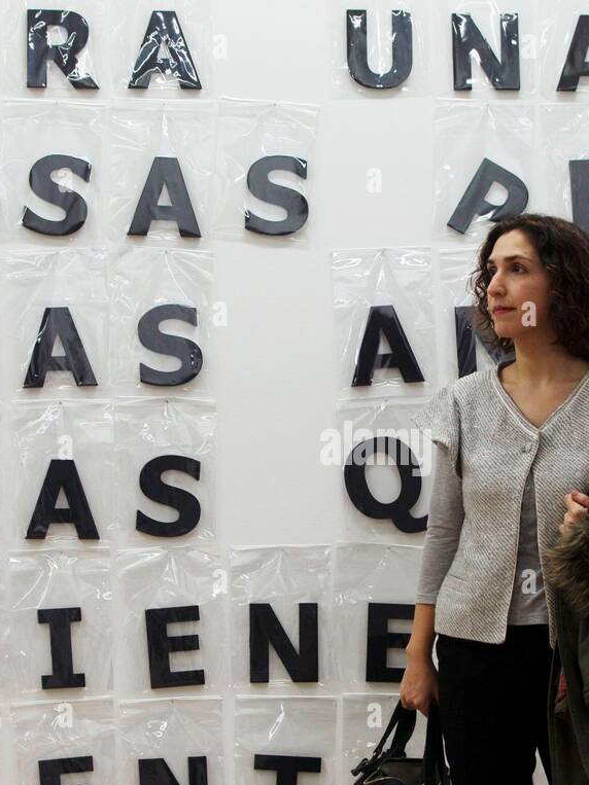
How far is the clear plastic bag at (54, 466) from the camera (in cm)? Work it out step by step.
Edge pixels: (61, 401), (61, 548)
Real size ≈ 33.6 cm
Apparent size = 548 - 401 = 147 px
Focal length ≈ 1060 px
Distance from the camera = focal length · real size / apparent size = 1060 · 33.6 / 147 = 242.3 cm
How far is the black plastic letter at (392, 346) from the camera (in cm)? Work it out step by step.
Edge pixels: (370, 307), (370, 386)
Real size ≈ 18.0 cm
Apparent size = 386 - 307 = 79 px
Distance from the camera = focal length · real size / apparent size = 1060 · 18.0 / 79 = 241.5 cm
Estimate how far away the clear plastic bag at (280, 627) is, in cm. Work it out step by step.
Edge pixels: (280, 547), (280, 689)
Real size ≈ 32.7 cm
Apparent size = 689 - 547 = 142 px
Distance from the camera = focal length · real size / apparent size = 1060 · 32.7 / 142 = 244.1 cm
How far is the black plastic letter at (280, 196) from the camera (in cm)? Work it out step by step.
Edge pixels: (276, 155), (276, 236)
Real size ≈ 18.7 cm
Apparent size = 236 - 155 = 81 px
Distance from the camera = focal length · real size / apparent size = 1060 · 18.7 / 81 = 244.7 cm
